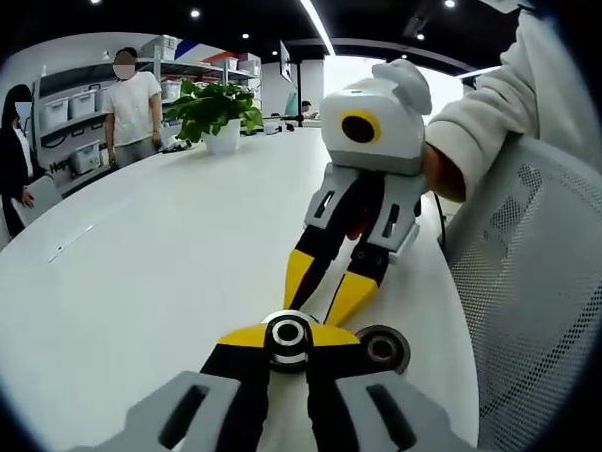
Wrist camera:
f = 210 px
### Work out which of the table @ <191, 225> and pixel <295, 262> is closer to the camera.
Comparing the table @ <191, 225> with pixel <295, 262>, the nearer to the camera is pixel <295, 262>.

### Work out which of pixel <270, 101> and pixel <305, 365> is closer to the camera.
Comparing pixel <270, 101> with pixel <305, 365>, the nearer to the camera is pixel <305, 365>.

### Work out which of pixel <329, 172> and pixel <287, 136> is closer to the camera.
Comparing pixel <329, 172> with pixel <287, 136>, the nearer to the camera is pixel <329, 172>.

